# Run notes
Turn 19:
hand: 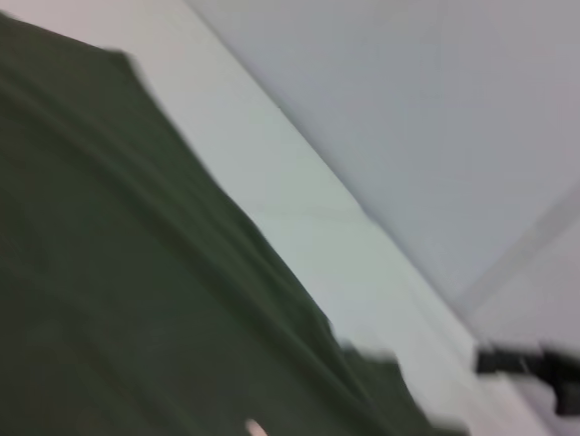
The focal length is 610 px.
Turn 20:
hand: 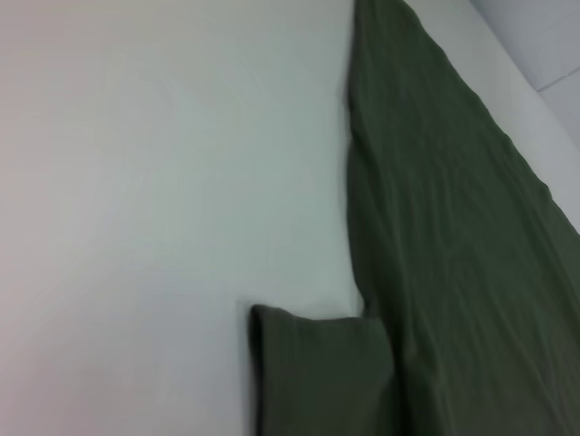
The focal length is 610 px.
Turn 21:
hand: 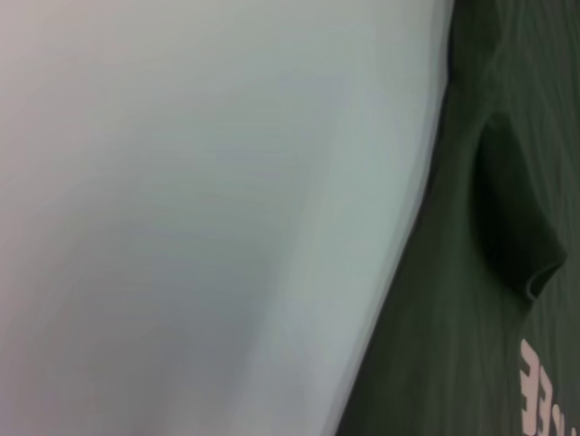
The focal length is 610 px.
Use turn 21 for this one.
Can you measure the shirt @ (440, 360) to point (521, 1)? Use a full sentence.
The Euclidean distance from the shirt @ (440, 360) to point (521, 1) measures 32.2 centimeters.
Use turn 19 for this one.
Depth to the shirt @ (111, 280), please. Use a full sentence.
Judging by eye, the shirt @ (111, 280) is 41.2 centimeters from the camera.
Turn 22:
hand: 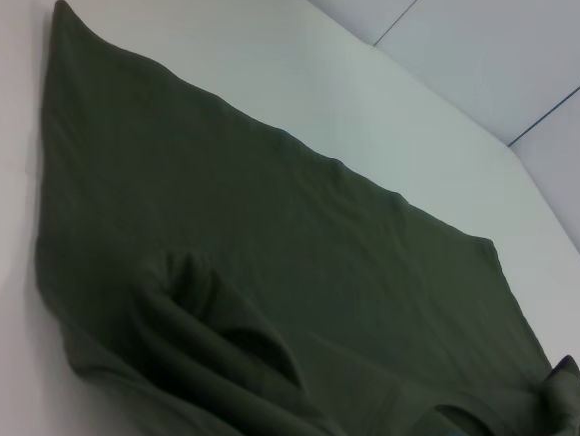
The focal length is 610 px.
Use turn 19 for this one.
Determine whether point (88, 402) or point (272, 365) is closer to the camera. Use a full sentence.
From the camera's viewpoint, the closer of point (88, 402) and point (272, 365) is point (88, 402).
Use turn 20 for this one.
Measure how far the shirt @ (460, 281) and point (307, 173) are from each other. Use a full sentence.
The shirt @ (460, 281) and point (307, 173) sit about 15.5 centimeters from each other.
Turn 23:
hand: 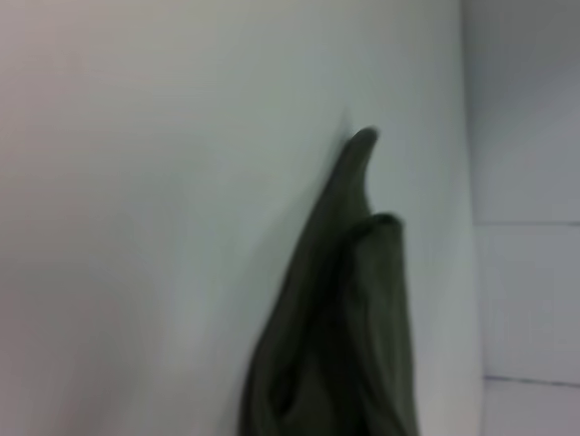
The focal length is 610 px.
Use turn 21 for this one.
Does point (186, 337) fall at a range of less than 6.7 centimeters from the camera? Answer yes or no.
No.
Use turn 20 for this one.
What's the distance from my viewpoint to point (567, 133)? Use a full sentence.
Point (567, 133) lies at roughly 104.8 centimeters from the camera.
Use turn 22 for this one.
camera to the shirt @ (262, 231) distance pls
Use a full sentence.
From where the picture was taken, the shirt @ (262, 231) is about 40.1 centimeters away.
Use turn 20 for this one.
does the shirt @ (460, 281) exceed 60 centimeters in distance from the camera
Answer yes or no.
No.
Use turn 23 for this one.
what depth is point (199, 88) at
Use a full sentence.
Point (199, 88) has a depth from the camera of 18.2 centimeters.
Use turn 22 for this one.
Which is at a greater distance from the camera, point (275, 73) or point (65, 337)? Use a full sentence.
Comparing point (275, 73) with point (65, 337), the object at greater depth is point (275, 73).
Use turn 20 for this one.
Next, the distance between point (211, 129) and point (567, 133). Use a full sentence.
The segment joining point (211, 129) and point (567, 133) has a length of 92.6 centimeters.
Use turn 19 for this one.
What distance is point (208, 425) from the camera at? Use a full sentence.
Point (208, 425) has a depth from the camera of 37.9 centimeters.
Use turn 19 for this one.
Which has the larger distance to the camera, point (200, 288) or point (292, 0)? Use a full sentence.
Ranking point (200, 288) and point (292, 0) by depth, the farther comes out as point (292, 0).
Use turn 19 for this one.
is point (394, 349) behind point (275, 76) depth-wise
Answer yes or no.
No.
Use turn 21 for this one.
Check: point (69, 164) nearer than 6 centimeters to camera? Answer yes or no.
No.
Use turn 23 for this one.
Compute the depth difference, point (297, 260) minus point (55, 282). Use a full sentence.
Along the viewing axis, point (297, 260) lies beyond point (55, 282) by 13.4 centimeters.
